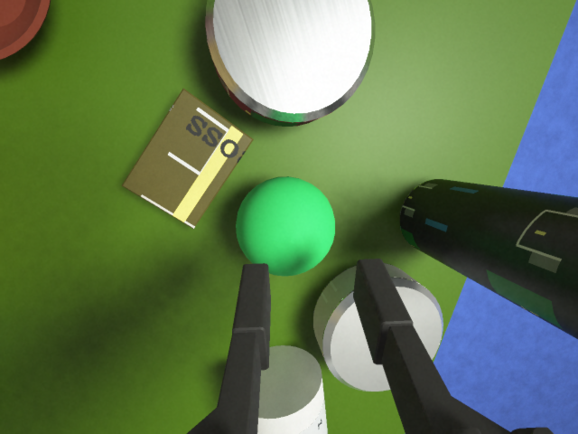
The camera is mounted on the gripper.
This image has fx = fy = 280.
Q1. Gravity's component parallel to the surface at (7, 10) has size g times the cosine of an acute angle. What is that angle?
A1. 90°

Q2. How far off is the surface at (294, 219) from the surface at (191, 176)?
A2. 0.071 metres

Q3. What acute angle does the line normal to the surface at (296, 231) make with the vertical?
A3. 9°

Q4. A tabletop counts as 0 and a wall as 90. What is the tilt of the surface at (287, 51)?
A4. 0°

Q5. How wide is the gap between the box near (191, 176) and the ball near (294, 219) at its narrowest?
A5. 0.017 metres

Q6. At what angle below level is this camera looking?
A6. 75°

